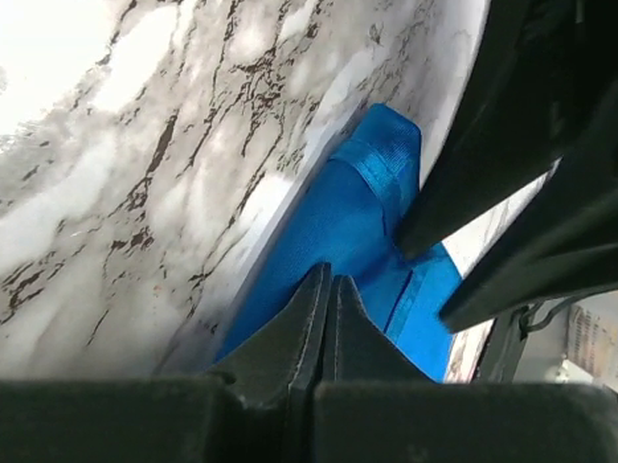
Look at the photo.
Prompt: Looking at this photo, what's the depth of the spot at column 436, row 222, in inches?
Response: 7.1 in.

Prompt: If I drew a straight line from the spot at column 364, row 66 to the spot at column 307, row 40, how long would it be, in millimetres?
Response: 31 mm.

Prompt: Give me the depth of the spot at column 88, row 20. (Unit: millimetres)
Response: 85 mm.

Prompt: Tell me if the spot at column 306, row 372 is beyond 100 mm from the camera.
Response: No.

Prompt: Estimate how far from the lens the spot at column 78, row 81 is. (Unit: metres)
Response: 0.086 m.

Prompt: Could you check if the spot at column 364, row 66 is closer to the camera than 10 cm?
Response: No.

